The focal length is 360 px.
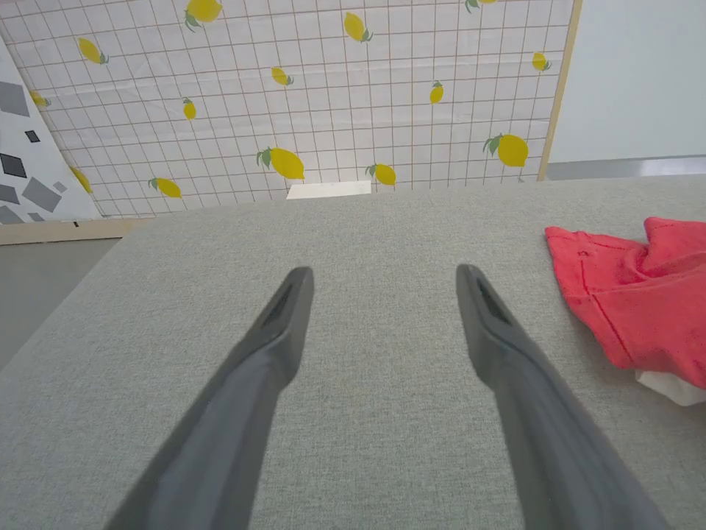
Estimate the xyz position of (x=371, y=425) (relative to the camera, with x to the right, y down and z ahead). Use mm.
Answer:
(11, 97, 219)

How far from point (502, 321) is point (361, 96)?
33.87 inches

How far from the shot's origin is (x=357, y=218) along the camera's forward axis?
40.5 cm

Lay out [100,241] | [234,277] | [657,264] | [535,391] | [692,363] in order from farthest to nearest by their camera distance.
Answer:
[100,241], [234,277], [657,264], [692,363], [535,391]

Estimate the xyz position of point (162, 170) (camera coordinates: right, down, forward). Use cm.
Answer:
(-51.4, -25.7, 97.6)

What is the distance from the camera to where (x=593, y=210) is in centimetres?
37.3

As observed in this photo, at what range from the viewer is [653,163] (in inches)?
43.85

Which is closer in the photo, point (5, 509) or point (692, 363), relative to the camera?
point (692, 363)

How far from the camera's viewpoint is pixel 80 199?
1041mm

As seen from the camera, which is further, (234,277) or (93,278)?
(93,278)

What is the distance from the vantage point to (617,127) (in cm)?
104.6

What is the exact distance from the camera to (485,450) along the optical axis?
200 millimetres

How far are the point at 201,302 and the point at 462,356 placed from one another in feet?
0.729

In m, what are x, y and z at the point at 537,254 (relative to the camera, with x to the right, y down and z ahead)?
(0.167, -0.010, 0.317)

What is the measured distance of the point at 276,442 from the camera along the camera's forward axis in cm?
22.0

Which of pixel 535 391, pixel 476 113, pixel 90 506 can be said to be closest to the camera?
pixel 535 391

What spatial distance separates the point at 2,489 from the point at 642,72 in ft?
4.745

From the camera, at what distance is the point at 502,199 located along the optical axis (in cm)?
41.5

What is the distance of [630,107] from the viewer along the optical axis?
100.6 centimetres

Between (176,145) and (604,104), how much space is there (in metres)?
1.223

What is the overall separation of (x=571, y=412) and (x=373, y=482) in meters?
0.164

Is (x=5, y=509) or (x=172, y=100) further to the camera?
(x=172, y=100)

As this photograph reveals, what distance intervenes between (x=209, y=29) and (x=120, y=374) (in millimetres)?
777
